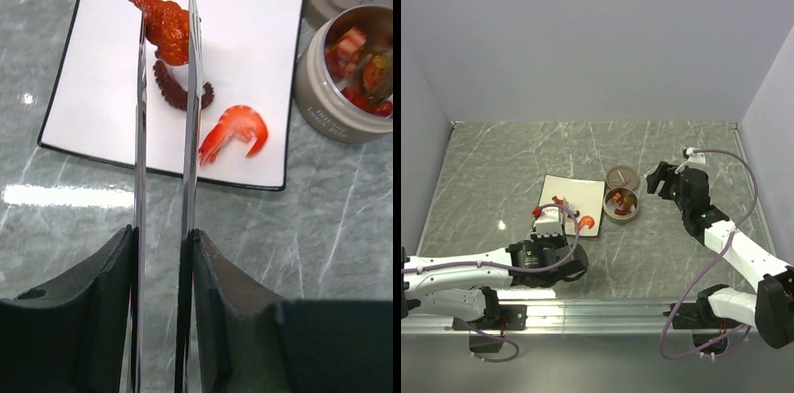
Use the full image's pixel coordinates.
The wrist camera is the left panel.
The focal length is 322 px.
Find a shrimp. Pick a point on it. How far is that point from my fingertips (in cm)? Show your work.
Where the fingertips would meet: at (164, 236), depth ≈ 14.9 cm
Shrimp: at (235, 130), depth ≈ 28.5 cm
Ahead = object depth − fingertip depth = 28.5 − 14.9 = 13.6 cm
Right of the fingertips ≈ 5.7 cm
Down from the fingertips ≈ -7.8 cm
Distance = √(ahead² + right² + down²) = √(13.6² + 5.7² + (-7.8)²) = 16.7 cm
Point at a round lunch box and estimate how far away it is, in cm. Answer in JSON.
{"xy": [322, 107], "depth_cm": 27.7}
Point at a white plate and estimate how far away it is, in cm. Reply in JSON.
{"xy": [101, 91], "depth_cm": 28.7}
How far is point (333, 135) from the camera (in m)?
0.299
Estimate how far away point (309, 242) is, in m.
0.295
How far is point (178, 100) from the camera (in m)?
0.285
